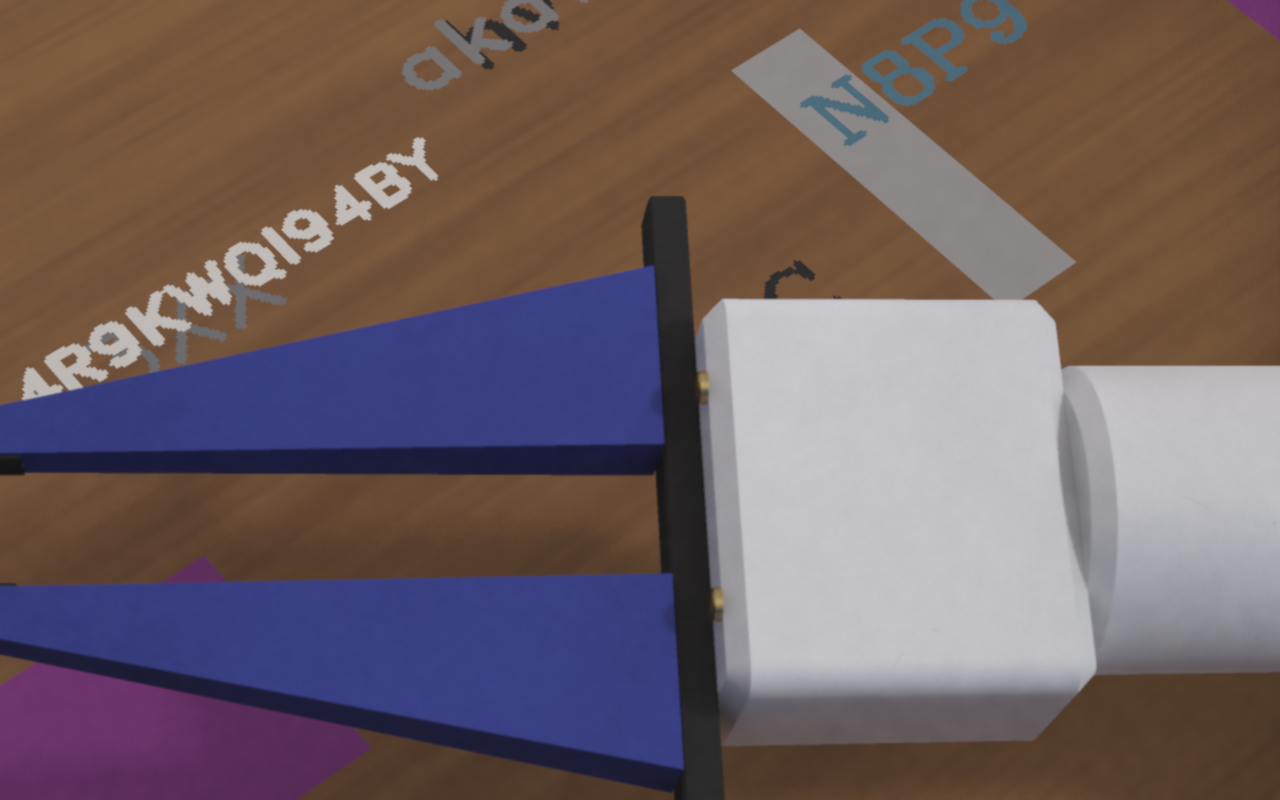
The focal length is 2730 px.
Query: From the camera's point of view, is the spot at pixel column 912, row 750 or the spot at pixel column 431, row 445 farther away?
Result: the spot at pixel column 912, row 750
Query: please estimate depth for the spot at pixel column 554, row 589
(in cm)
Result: 40.0 centimeters
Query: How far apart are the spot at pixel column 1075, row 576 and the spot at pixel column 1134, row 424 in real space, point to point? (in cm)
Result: 2.4 centimeters
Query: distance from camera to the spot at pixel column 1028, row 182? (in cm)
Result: 55.7 centimeters
